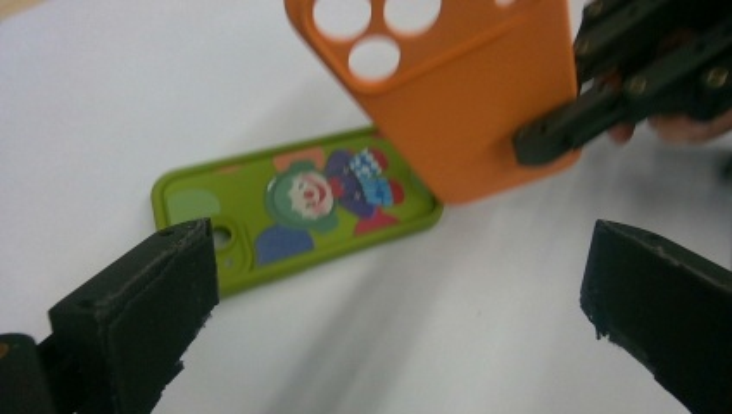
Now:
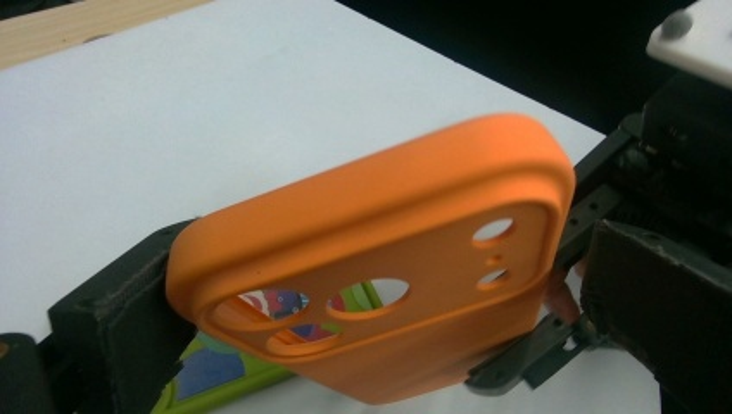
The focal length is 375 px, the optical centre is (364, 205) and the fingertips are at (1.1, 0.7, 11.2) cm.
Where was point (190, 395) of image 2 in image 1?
[271, 261]
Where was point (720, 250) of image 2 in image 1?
out of view
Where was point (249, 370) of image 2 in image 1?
[318, 244]
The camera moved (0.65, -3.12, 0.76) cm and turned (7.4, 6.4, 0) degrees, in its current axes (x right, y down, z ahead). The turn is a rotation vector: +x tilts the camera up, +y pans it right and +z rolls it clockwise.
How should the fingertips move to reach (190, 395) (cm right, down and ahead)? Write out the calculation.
Match in image 1: (271, 261)
Lens distortion: small
With the camera's turn undone = (271, 261) rotated by (-7.4, -6.4, 0) degrees = (222, 315)
Shift in y = 315 - 395 = -80 px
Pixels from centre = 315 - 205 = 110 px
Depth = (focal length * move down - pixels from centre * move ahead) / shift = (375 * (-3.12) - 110 * 0.76) / (-80) = (-1170 - 83.6) / (-80) = -1253.6 / (-80) = 15.7 cm
Right of the camera = (x - centre x) * depth / focal length = (190 - 364) * 15.7 / 375 = -7.3 cm
Down from the camera = (y - centre y) * depth / focal length = (395 - 205) * 15.7 / 375 = 8.0 cm
From the fingertips = (right, down, depth) - fingertips = (-7.3, 8.0, 15.7) - (1.1, 0.7, 11.2) = (-8.4, 7.3, 4.5) cm
Would the fingertips close on that exact spot? no
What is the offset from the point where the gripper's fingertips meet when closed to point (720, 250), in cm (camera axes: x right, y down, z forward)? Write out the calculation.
Match in image 1: out of view, so can't triangulate
Depth by eye: about 12.2 cm
Right of the camera = (x - centre x) * depth / focal length = (720 - 364) * 12.2 / 375 = 11.6 cm
Down from the camera = (y - centre y) * depth / focal length = (250 - 205) * 12.2 / 375 = 1.5 cm
From the fingertips = (right, down, depth) - fingertips = (11.6, 1.5, 12.2) - (1.1, 0.7, 11.2) = (10.5, 0.8, 1.0) cm
Would the fingertips close on that exact spot? no
